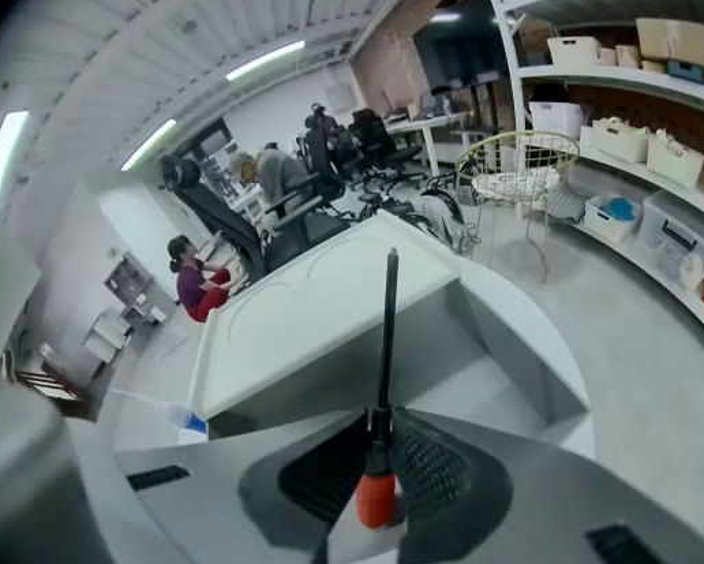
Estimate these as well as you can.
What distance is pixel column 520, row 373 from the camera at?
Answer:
The camera is 10.3 centimetres from pixel column 520, row 373.
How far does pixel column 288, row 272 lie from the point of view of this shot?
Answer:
It's 23.8 centimetres away.
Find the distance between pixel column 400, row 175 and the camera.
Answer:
Estimated at 237.3 centimetres.
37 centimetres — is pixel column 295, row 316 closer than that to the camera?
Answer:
yes
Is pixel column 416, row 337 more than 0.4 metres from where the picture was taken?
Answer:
no
